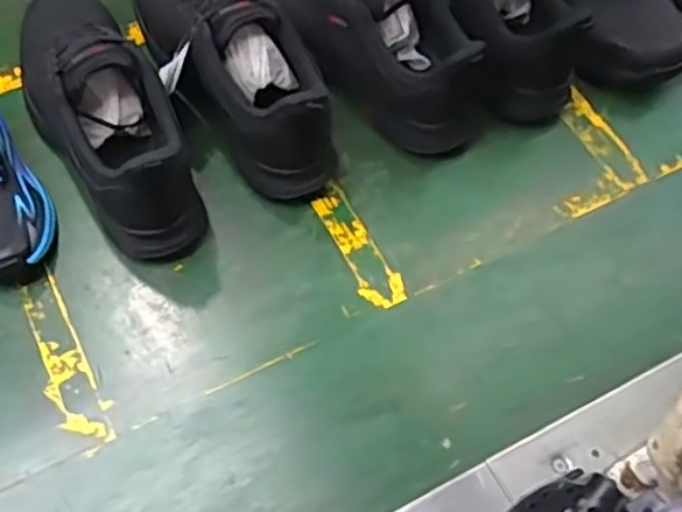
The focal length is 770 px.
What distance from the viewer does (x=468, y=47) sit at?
754mm

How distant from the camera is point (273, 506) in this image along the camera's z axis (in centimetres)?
65.0

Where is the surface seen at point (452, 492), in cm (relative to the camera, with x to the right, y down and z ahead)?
(9.2, 19.8, 63.8)

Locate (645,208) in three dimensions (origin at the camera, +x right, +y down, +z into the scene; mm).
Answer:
(326, -50, 848)

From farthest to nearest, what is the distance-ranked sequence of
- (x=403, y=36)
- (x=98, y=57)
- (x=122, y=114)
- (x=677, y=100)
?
(x=677, y=100)
(x=403, y=36)
(x=122, y=114)
(x=98, y=57)

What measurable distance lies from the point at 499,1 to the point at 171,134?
40.4 centimetres

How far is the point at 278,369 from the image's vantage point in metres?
0.714

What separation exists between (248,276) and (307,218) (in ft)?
0.286

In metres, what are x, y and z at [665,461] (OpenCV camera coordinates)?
(0.215, 0.138, 0.519)

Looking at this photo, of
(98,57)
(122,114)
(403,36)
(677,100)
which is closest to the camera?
(98,57)

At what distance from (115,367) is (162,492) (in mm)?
126

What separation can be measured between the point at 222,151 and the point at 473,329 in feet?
1.089

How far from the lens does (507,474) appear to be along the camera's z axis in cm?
65.0

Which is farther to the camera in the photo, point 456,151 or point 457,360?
point 456,151

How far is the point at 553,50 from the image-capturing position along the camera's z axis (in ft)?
2.646

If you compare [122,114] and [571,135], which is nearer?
[122,114]

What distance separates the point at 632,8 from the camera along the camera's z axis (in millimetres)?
865

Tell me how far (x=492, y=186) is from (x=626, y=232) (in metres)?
0.148

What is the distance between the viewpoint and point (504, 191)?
2.745ft

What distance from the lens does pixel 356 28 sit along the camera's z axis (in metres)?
0.777

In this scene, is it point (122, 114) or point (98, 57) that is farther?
point (122, 114)

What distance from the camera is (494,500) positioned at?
2.085 ft

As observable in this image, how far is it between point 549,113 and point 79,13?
0.514m
